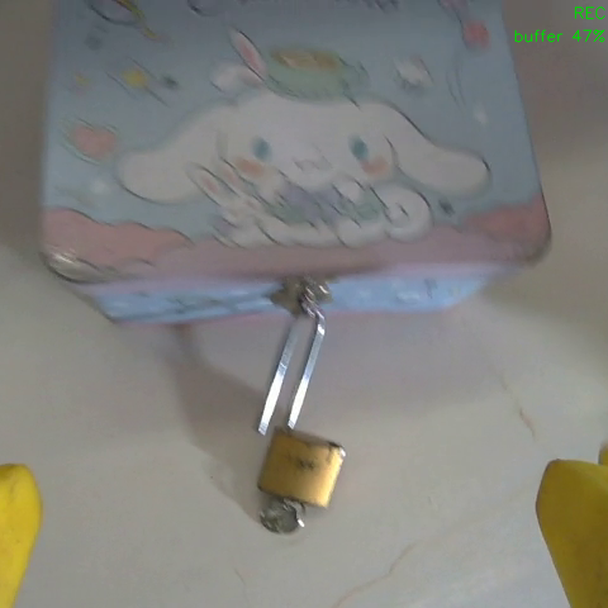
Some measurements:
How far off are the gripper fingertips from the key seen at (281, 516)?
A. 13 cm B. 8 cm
A.
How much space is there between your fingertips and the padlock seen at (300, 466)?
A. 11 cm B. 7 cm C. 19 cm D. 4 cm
A.
